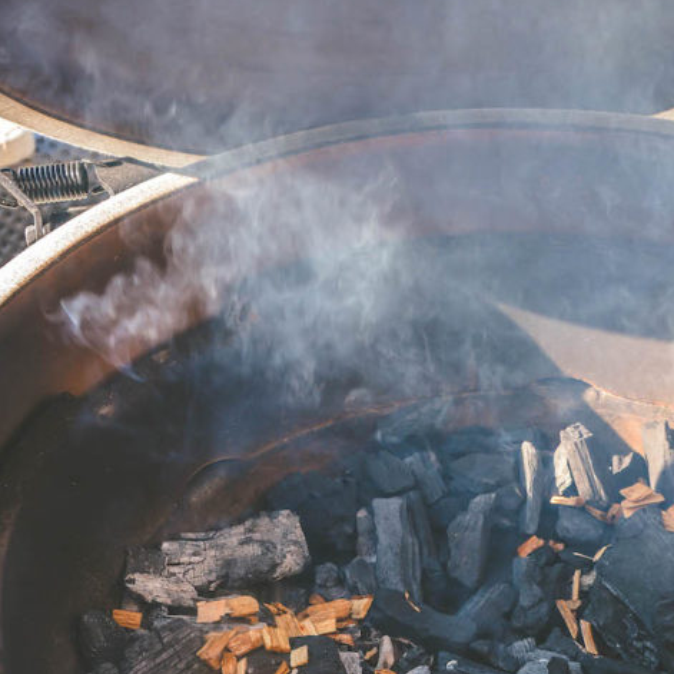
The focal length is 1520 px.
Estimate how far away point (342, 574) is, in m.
0.635
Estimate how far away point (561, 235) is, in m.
0.683
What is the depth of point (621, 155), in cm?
65.8
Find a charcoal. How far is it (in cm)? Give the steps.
Location: (218, 560)
Endpoints: (126, 583), (304, 538)
Apparent size = sqrt((304 - 126)^2 + (583 - 538)^2) = 184 px
True size ≈ 7.5 cm
Distance from the camera = focal length * true size / apparent size = 1520 * 7.5 / 184 = 62.0 cm
